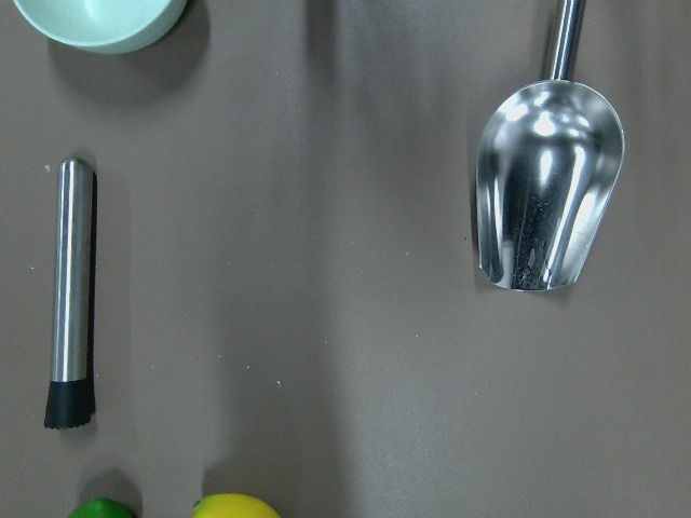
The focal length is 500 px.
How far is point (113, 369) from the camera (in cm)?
39.7
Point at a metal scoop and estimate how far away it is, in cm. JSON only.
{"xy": [551, 159], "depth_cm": 34.6}
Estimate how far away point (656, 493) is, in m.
0.36
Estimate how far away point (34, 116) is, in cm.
40.6
